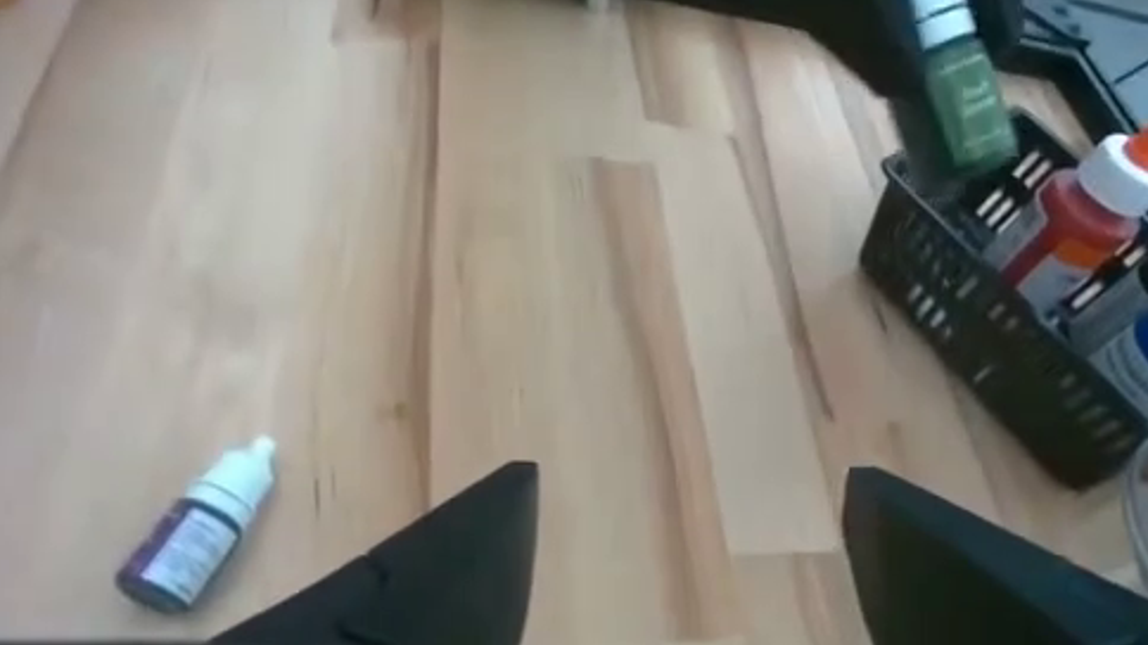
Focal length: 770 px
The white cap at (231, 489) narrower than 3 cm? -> yes
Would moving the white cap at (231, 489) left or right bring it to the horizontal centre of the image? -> right
